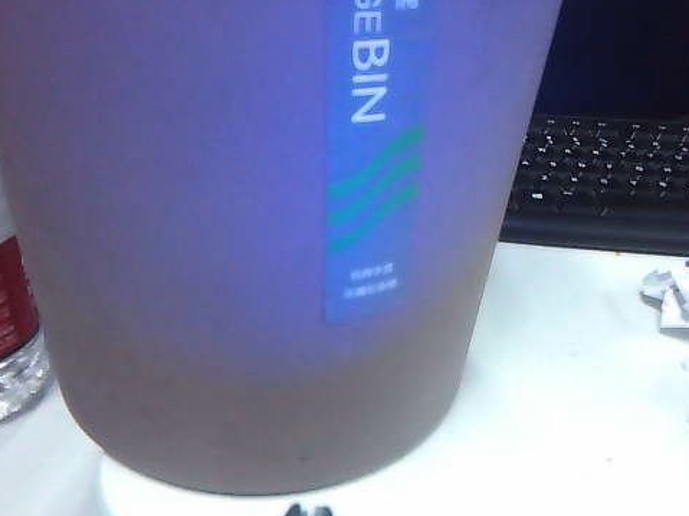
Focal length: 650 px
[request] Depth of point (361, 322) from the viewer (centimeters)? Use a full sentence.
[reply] Looking through the camera, point (361, 322) is about 18.1 cm away.
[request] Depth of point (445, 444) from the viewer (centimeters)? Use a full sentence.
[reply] Looking through the camera, point (445, 444) is about 23.6 cm away.
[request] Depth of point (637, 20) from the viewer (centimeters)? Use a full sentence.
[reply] Looking through the camera, point (637, 20) is about 53.2 cm away.
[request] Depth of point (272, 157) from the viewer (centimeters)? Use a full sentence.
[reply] Looking through the camera, point (272, 157) is about 14.7 cm away.
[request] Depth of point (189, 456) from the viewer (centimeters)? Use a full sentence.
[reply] Looking through the camera, point (189, 456) is about 20.6 cm away.
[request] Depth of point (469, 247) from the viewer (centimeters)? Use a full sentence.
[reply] Looking through the camera, point (469, 247) is about 19.6 cm away.
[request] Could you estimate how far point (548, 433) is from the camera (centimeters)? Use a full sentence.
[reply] From the viewpoint of this photo, point (548, 433) is 24.3 cm away.
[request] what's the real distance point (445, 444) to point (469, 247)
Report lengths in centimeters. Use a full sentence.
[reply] The estimated distance from point (469, 247) to point (445, 444) is 8.2 cm.
